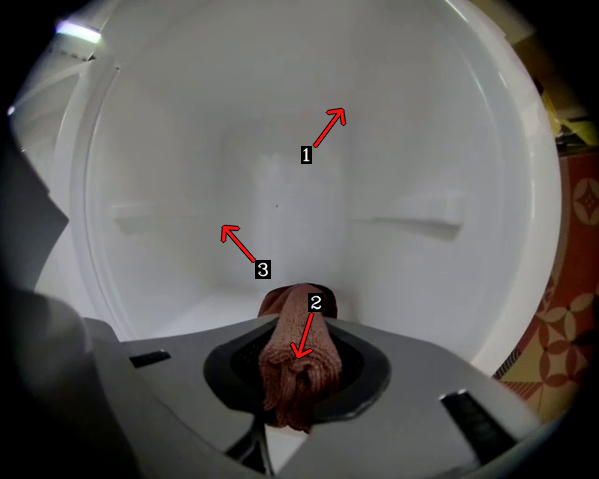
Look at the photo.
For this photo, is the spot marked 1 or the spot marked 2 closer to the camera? spot marked 2
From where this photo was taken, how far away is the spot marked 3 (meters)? 0.201
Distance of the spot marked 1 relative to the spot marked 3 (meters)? 0.230
